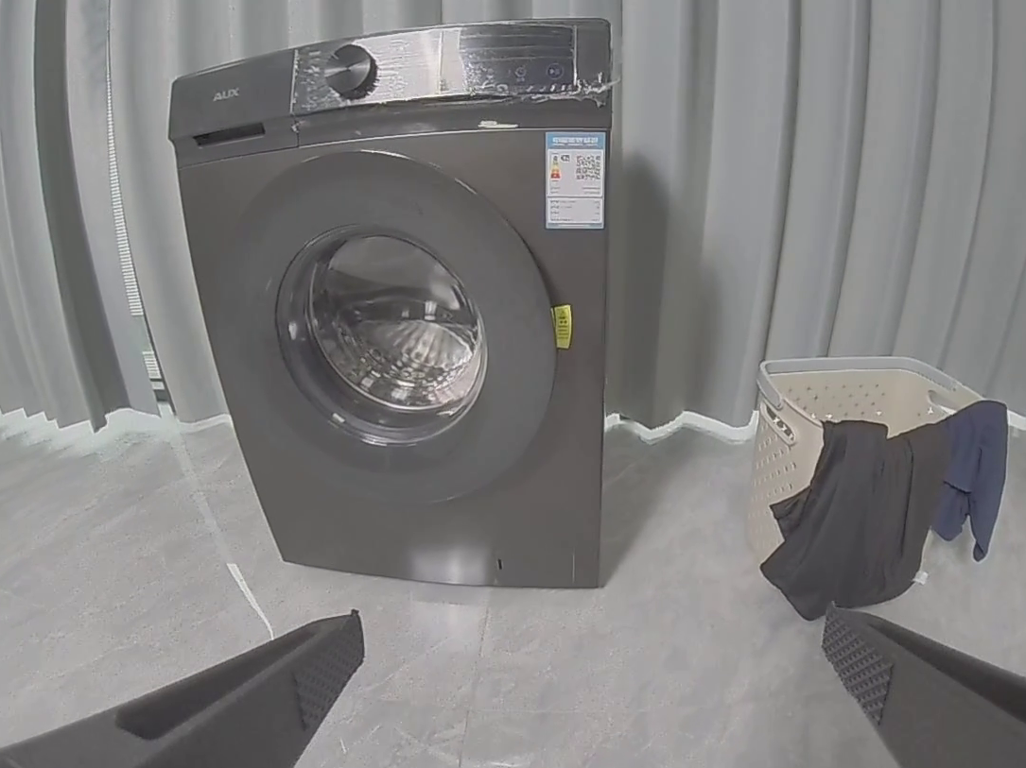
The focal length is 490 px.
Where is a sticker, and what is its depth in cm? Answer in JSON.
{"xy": [574, 155], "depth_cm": 51.9}
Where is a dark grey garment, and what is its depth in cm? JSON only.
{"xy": [858, 527], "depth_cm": 61.4}
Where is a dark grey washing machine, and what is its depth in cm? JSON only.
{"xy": [397, 200], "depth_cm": 51.0}
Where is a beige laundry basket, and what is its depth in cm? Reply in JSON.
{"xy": [782, 442], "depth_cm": 73.5}
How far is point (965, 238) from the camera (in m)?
1.05
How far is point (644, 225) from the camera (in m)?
1.07
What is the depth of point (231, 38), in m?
0.86
